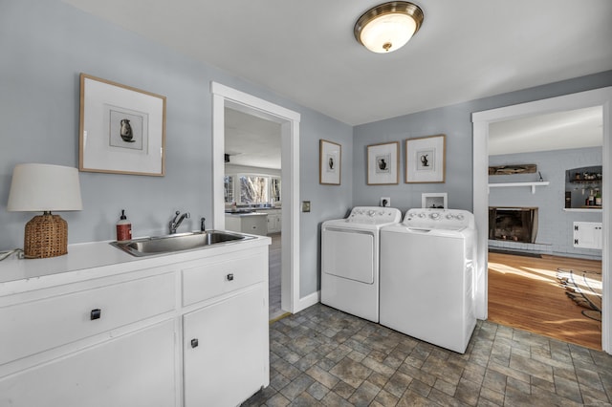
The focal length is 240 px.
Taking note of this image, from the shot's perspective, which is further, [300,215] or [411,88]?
[300,215]

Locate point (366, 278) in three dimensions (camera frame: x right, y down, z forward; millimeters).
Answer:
(620, 766, 2488)

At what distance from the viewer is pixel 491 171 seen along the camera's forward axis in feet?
19.4

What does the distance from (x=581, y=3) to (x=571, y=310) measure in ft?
9.84

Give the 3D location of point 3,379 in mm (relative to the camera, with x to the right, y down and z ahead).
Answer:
(-950, 554, 765)

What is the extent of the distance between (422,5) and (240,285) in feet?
5.98

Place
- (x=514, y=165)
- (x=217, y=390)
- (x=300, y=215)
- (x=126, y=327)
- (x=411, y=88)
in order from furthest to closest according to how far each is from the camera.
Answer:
1. (x=514, y=165)
2. (x=300, y=215)
3. (x=411, y=88)
4. (x=217, y=390)
5. (x=126, y=327)

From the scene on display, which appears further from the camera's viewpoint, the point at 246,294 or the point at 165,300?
the point at 246,294

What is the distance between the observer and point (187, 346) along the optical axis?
1191 millimetres

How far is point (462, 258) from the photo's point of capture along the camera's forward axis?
1.95 meters

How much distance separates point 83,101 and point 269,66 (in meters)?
1.22

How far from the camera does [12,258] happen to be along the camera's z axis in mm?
1043

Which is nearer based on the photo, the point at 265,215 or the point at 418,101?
the point at 418,101

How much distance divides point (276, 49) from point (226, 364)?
6.62 ft

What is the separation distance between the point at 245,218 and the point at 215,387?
17.0ft

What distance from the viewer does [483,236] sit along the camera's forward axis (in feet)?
8.18

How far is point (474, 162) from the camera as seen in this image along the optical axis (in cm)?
252

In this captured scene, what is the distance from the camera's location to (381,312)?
243 centimetres

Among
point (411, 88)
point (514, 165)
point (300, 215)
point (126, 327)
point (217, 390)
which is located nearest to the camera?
point (126, 327)

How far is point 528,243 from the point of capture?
5480mm

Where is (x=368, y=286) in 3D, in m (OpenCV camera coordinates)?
(0.64, 0.84, 2.48)

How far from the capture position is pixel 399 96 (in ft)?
8.10

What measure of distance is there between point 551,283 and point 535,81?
3.04m
